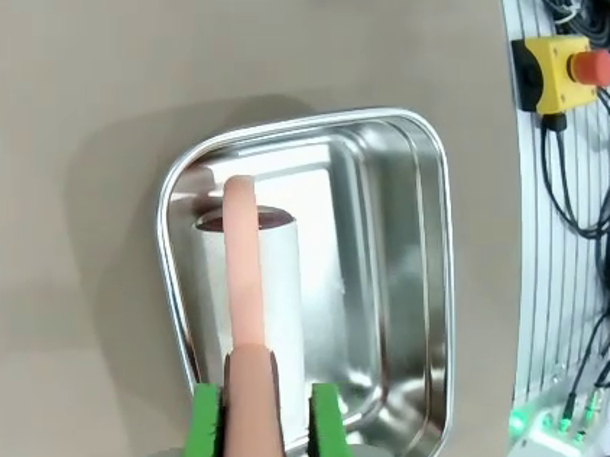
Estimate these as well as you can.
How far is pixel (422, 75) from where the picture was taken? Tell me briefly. Close to 28 centimeters.
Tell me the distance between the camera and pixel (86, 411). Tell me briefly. About 22 centimeters.
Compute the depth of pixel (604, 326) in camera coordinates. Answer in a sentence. It's about 69 centimeters away.
